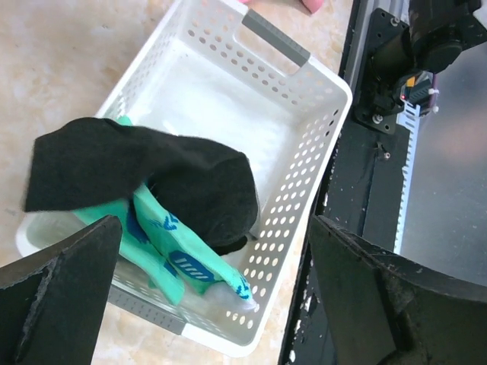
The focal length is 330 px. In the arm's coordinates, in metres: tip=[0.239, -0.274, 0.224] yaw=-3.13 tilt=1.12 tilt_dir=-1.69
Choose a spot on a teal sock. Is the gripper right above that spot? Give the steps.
Teal sock: pixel (183, 255)
Where the gripper would land: (175, 239)
Gap right in the image ≈ 0.009 m
Gap up in the image ≈ -0.011 m
Image right, in the arm's axes = (cos(yaw), sin(yaw)) = (cos(-3.13), sin(-3.13)) = (-1.000, -0.012)
Image up, in the arm's axes = (-sin(yaw), cos(yaw)) = (0.012, -1.000)
Move = gap right × image right + gap up × image up = 0.009 × (-1.000, -0.012) + (-0.011) × (0.012, -1.000) = (-0.009, 0.011) m
Goal = tip + move = (0.239, -0.274) + (-0.009, 0.011) = (0.230, -0.263) m
Distance to move = √((-0.009)² + 0.011²) = 0.014 m
Lined up (within 0.02 m)? 0.014 < 0.02, so yes
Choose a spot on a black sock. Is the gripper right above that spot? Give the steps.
Black sock: pixel (144, 171)
Where the gripper would land: (175, 239)
Gap right in the image ≈ -0.026 m
Gap up in the image ≈ 0.047 m
Image right, in the arm's axes = (cos(yaw), sin(yaw)) = (cos(-3.13), sin(-3.13)) = (-1.000, -0.012)
Image up, in the arm's axes = (-sin(yaw), cos(yaw)) = (0.012, -1.000)
Move = gap right × image right + gap up × image up = -0.026 × (-1.000, -0.012) + 0.047 × (0.012, -1.000) = (0.027, -0.047) m
Goal = tip + move = (0.239, -0.274) + (0.027, -0.047) = (0.266, -0.321) m
Distance to move = √(0.027² + (-0.047)²) = 0.054 m
Lined up (within 0.02 m)? 0.054 ≥ 0.02, so no
